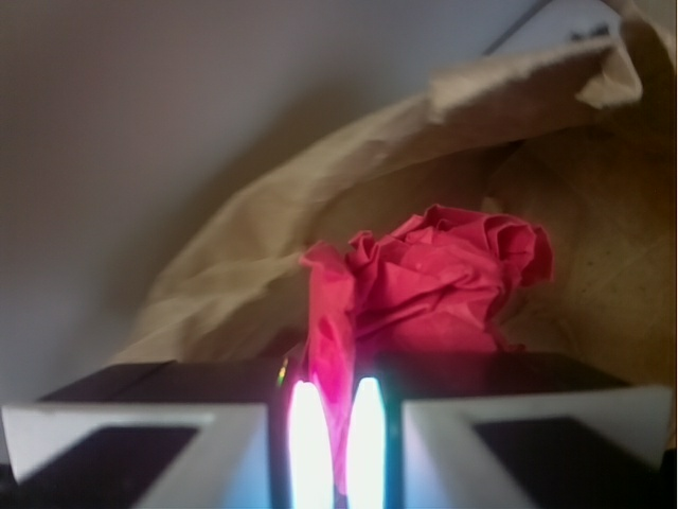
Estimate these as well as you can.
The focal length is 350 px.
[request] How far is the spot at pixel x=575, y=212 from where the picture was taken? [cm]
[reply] Approx. 16.5 cm.
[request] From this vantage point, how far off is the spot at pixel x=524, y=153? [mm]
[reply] Approx. 171 mm.
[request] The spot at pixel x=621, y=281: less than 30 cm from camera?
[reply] Yes.
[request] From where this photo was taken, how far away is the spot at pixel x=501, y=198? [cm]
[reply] Approx. 16.5 cm.
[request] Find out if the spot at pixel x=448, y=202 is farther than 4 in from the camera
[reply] Yes.
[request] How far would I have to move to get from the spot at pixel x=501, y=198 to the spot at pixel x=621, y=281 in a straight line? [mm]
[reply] Approx. 71 mm.
